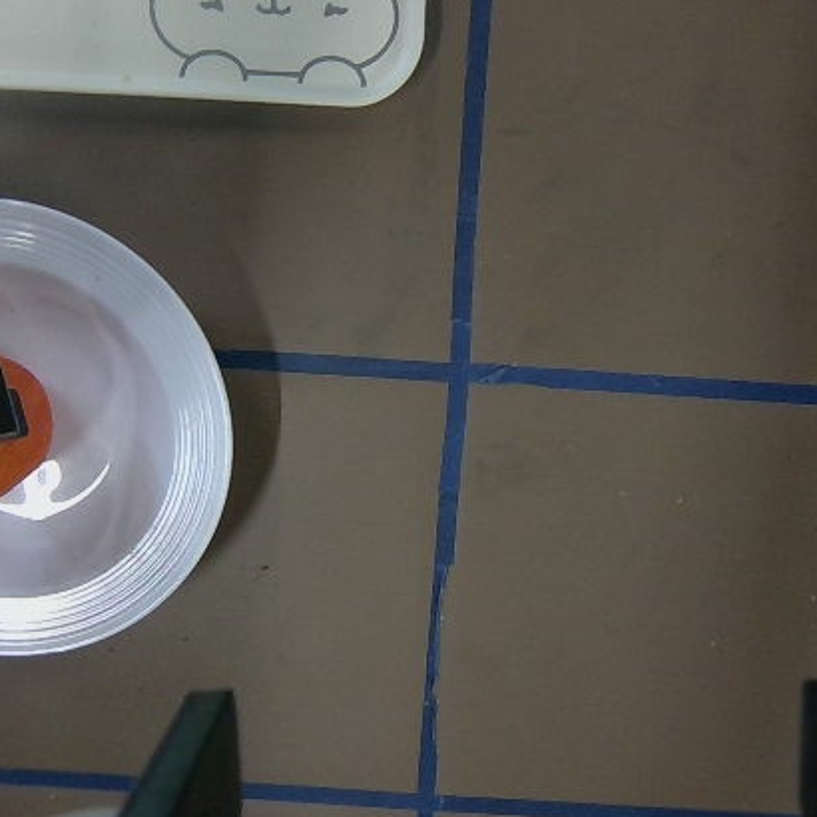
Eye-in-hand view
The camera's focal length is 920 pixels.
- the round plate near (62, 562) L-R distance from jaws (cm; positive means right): -20.6
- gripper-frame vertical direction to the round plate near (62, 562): down
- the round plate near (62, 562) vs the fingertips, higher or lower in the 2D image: higher
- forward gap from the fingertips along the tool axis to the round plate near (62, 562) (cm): 30.2
